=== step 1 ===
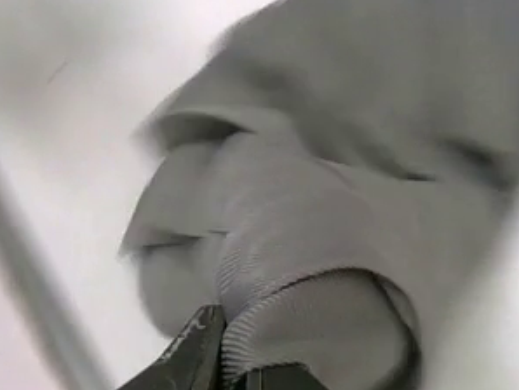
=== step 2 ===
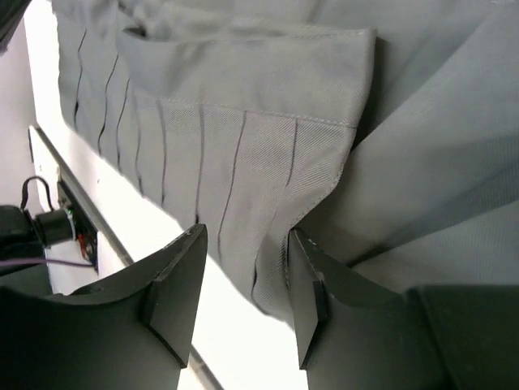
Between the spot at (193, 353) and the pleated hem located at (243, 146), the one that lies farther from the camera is the spot at (193, 353).
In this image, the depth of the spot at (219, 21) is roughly 20.2 cm.
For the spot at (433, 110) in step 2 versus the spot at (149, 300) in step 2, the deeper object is the spot at (433, 110) in step 2.
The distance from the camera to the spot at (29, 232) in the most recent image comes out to 52.8 cm.
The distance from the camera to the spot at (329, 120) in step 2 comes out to 15.1 cm.
